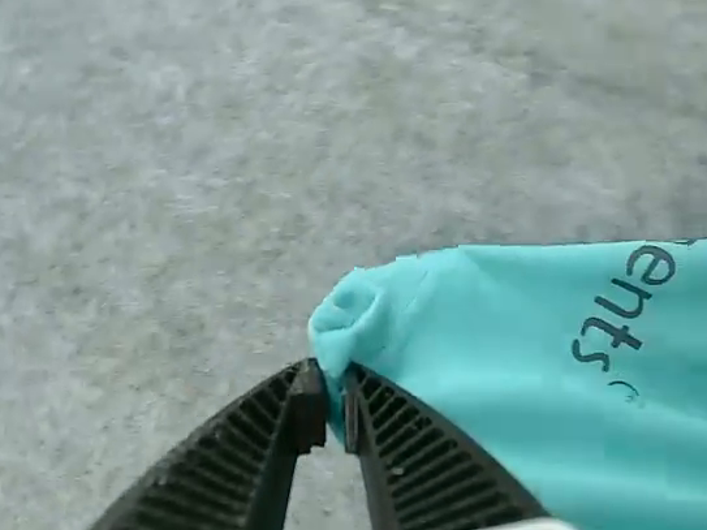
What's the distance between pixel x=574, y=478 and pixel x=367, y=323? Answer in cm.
6.4 cm
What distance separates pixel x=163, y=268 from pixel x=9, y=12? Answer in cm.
11.4 cm
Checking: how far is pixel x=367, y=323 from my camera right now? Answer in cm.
14.5 cm
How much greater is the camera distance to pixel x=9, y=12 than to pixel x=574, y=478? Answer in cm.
7.7 cm
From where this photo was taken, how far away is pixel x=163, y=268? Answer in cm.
21.3 cm
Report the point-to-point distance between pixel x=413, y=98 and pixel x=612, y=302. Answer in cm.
9.3 cm
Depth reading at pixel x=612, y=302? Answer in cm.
14.6 cm
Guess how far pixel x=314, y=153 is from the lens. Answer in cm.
20.2 cm
